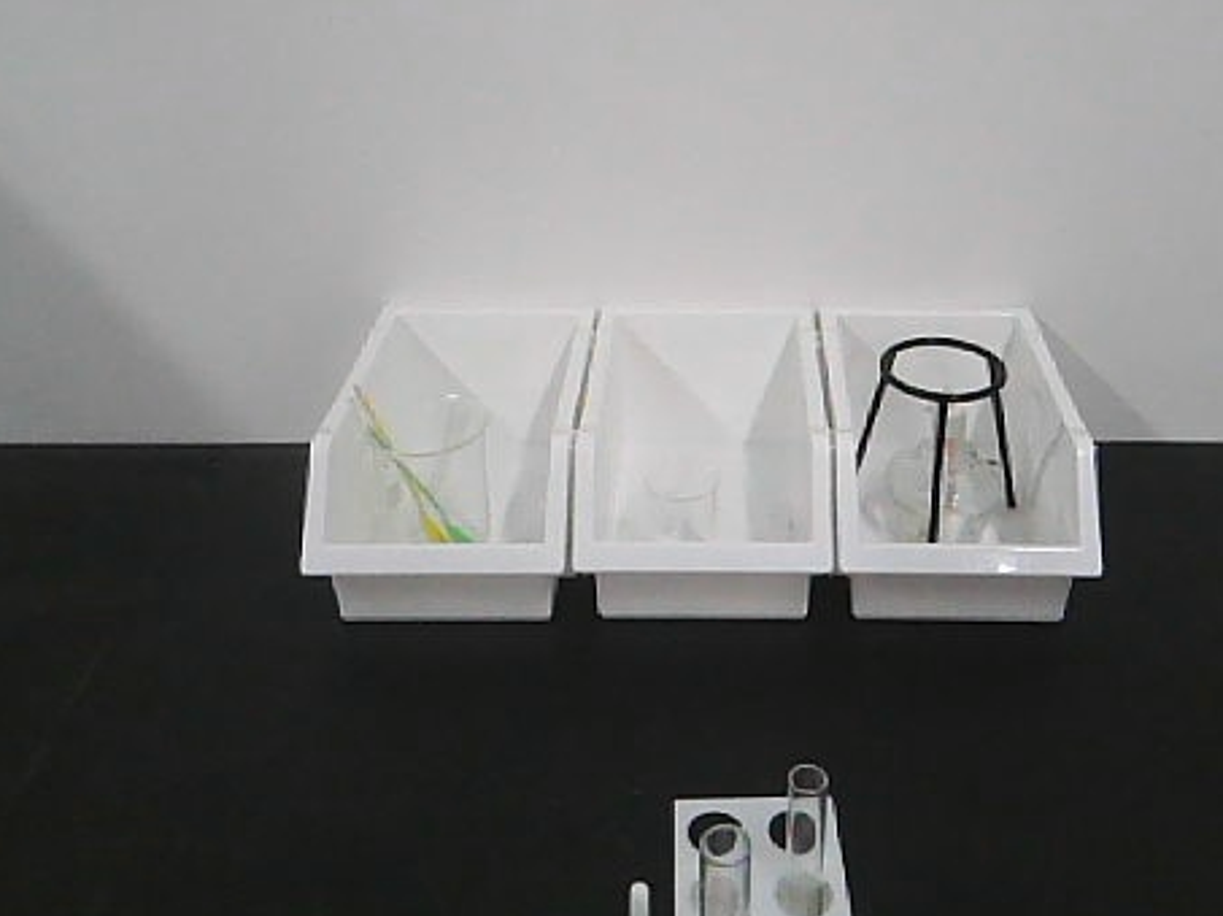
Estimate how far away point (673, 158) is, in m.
0.92
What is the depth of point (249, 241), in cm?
94.8
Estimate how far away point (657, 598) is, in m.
0.81
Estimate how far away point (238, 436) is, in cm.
101.3
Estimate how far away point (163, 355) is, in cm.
99.2
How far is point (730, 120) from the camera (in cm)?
91.3
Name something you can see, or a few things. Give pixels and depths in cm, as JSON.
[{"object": "black wire tripod stand", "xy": [986, 393], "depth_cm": 97.2}, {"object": "clear glass flask", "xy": [970, 460], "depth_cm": 87.7}, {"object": "small clear glass beaker", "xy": [684, 490], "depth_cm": 93.2}]
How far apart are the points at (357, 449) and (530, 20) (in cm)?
30.2
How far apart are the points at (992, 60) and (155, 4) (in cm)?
55.9
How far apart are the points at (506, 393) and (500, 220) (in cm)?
13.1
